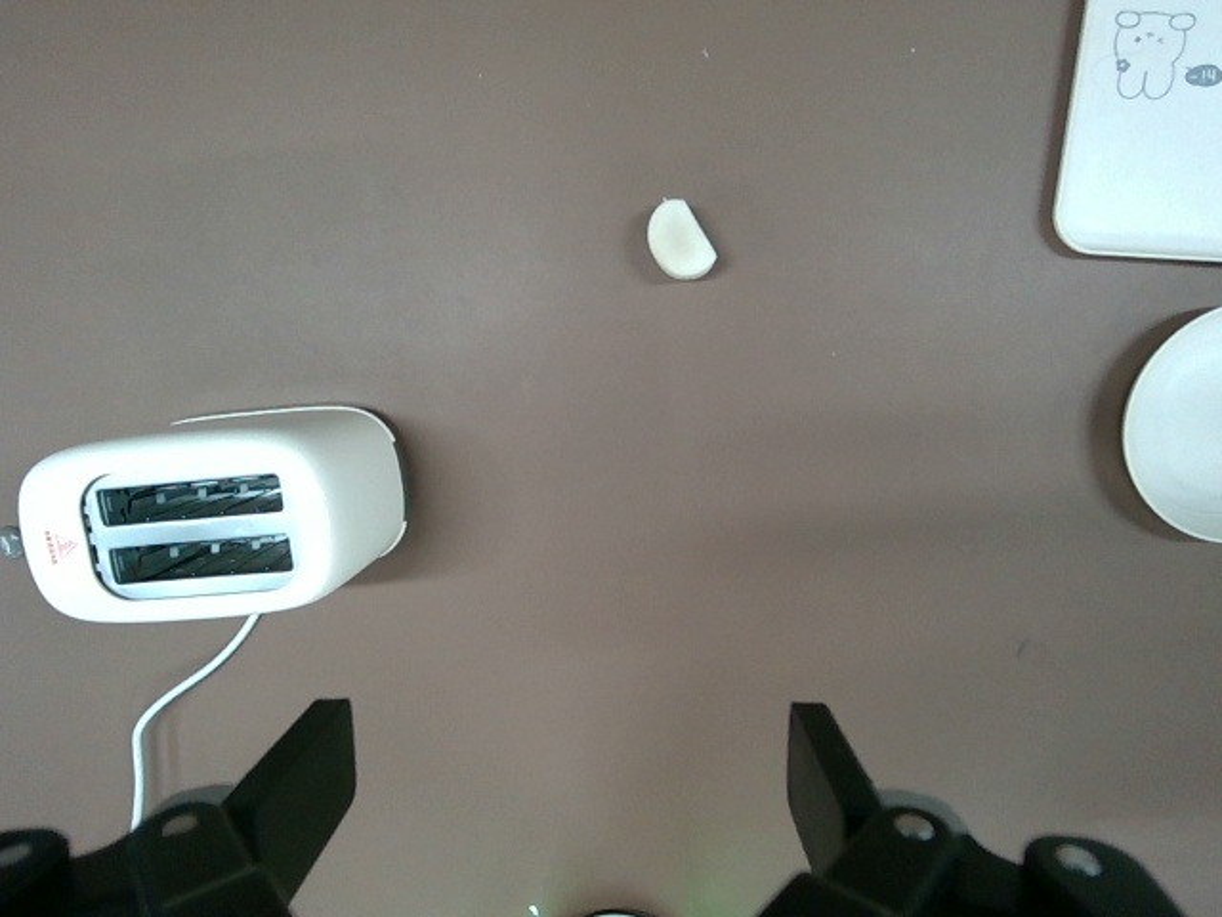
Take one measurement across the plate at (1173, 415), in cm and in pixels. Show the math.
Physical size ≈ 15.7 cm
Edges: (1172, 335), (1172, 526)
Size in the image = 526 − 335 = 191 px
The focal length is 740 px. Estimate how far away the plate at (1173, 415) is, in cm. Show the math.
Distance from the camera = focal length × physical size / size in the image = 740 × 15.7 / 191 = 60.8 cm
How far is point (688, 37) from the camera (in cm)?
58.4
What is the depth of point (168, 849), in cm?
9.9
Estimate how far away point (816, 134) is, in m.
0.592
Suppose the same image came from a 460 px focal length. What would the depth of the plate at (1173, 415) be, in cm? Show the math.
Distance from the camera = focal length × physical size / size in the image = 460 × 15.7 / 191 = 37.8 cm
